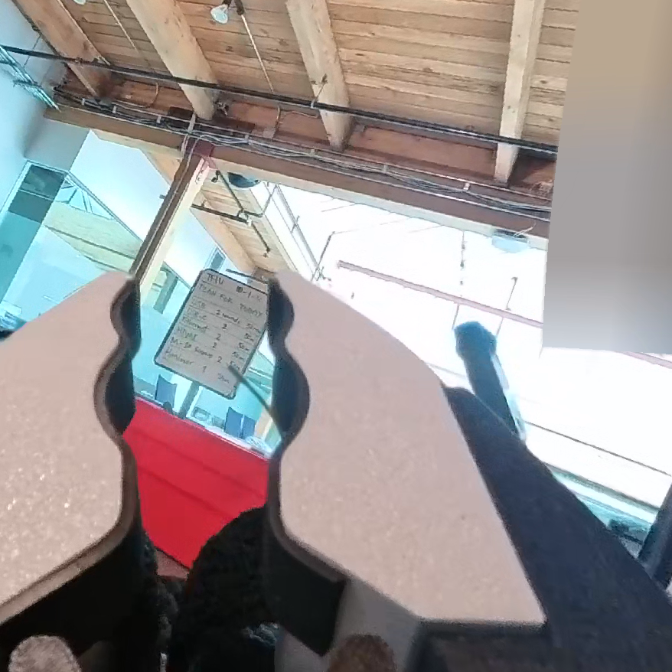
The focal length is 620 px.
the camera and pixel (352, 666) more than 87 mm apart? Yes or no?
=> No
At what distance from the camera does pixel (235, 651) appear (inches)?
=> Pixel (235, 651) appears at a camera distance of 6.8 in.
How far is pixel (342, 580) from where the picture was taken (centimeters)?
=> The camera sees pixel (342, 580) at a depth of 6.9 cm.
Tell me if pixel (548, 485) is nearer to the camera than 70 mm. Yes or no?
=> No
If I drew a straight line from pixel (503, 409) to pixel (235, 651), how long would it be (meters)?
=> The distance of pixel (503, 409) from pixel (235, 651) is about 0.455 m.
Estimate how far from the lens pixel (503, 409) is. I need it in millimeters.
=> Pixel (503, 409) has a depth from the camera of 596 mm.
